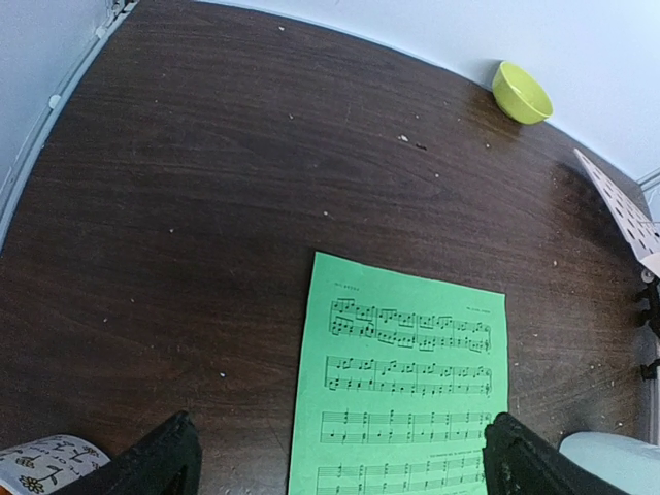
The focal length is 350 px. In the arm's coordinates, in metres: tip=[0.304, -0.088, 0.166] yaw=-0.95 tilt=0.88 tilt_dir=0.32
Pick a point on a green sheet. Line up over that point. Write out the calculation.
Green sheet: at (404, 376)
Where the gripper would land: (269, 412)
Error right in the picture ≈ 0.109 m
Error up in the picture ≈ 0.029 m
Picture right, in the arm's axes = (cos(yaw), sin(yaw)) = (cos(-0.95), sin(-0.95)) = (0.582, -0.813)
Picture up, in the arm's axes = (-sin(yaw), cos(yaw)) = (0.813, 0.582)
Move = error right · picture right + error up · picture up = 0.109 · (0.582, -0.813) + 0.029 · (0.813, 0.582) = (0.087, -0.072) m
Goal = tip + move = (0.304, -0.088) + (0.087, -0.072) = (0.391, -0.160) m
Distance to move = √(0.087² + (-0.072)²) = 0.113 m
Already lined up (within 0.02 m)? 0.113 ≥ 0.02, so no
